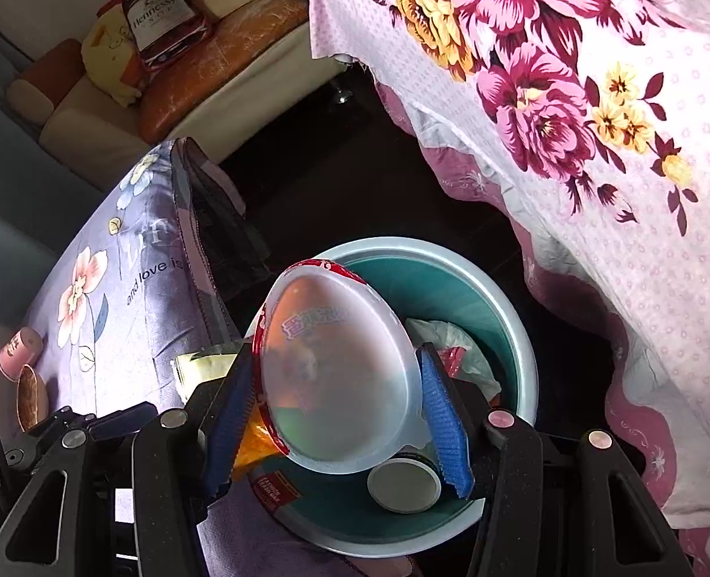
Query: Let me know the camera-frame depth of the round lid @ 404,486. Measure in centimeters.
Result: I'd estimate 24.8 centimeters.
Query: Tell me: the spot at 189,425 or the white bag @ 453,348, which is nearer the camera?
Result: That would be the spot at 189,425.
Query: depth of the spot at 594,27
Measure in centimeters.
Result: Somewhere near 12.3 centimeters.
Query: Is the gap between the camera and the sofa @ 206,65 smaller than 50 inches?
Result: Yes
